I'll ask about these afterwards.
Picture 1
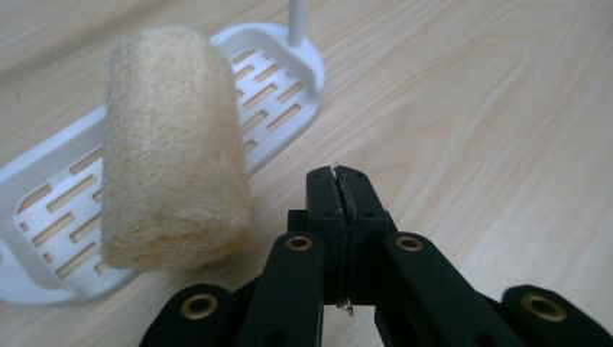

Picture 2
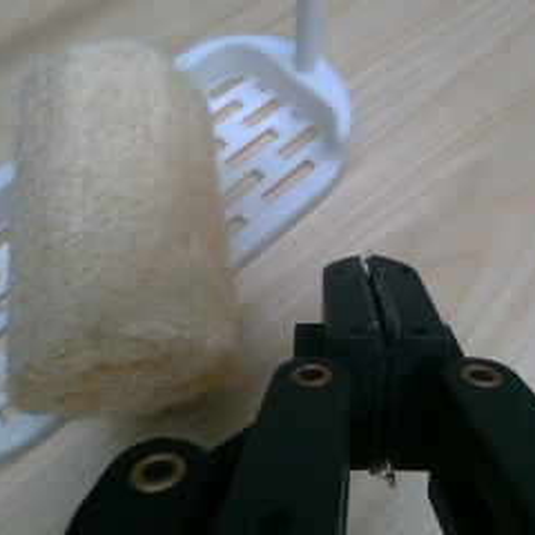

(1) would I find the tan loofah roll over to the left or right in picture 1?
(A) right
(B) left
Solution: B
